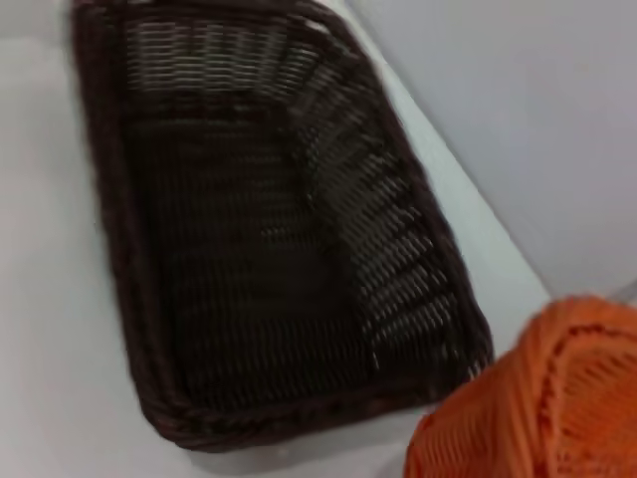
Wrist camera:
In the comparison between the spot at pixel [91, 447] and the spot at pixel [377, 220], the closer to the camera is the spot at pixel [91, 447].
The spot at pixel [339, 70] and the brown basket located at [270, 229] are 13.4 cm apart.
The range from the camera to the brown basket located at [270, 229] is 43.5 cm.
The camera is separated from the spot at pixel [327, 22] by 46.1 cm.
